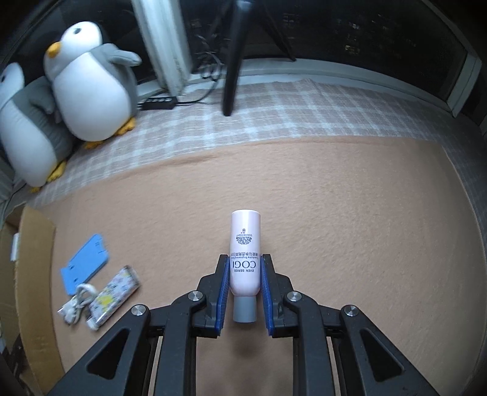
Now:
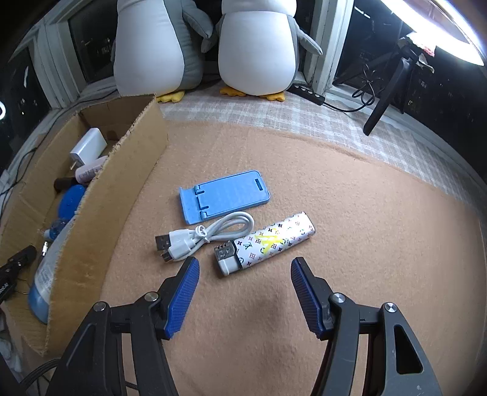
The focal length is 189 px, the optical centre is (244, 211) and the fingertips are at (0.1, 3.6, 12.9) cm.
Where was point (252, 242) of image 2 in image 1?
[97, 304]
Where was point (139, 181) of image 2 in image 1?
[45, 271]
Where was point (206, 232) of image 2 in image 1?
[75, 302]
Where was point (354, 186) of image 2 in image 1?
[189, 204]
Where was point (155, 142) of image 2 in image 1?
[41, 237]
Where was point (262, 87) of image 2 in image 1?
[106, 129]
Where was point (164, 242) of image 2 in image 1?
[63, 313]
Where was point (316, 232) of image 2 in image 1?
[140, 282]
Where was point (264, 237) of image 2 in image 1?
[102, 299]
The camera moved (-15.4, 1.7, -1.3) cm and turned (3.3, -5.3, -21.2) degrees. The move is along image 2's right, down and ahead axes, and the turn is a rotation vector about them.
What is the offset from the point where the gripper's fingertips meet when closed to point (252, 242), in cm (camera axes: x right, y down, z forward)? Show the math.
In image 1: (97, 304)
Lens distortion: too large to triangulate
Estimated depth: about 14.0 cm
Right of the camera = (x - centre x) * depth / focal length = (252 - 244) * 14.0 / 189 = 0.6 cm
Down from the camera = (y - centre y) * depth / focal length = (242 - 211) * 14.0 / 189 = 2.3 cm
From the fingertips = (right, down, depth) - fingertips = (0.6, 2.3, 14.0) - (0.1, 3.6, 12.9) = (0.5, -1.3, 1.1) cm
Between the fingers? maybe
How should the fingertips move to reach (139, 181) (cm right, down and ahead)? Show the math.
In image 1: (45, 271)
Lens distortion: too large to triangulate
Estimated depth: about 16.0 cm
Right of the camera: about -10.1 cm
Down from the camera: about -2.9 cm
From the fingertips = (right, down, depth) - fingertips = (-10.1, -2.9, 16.0) - (0.1, 3.6, 12.9) = (-10.2, -6.5, 3.1) cm
Between the fingers? no
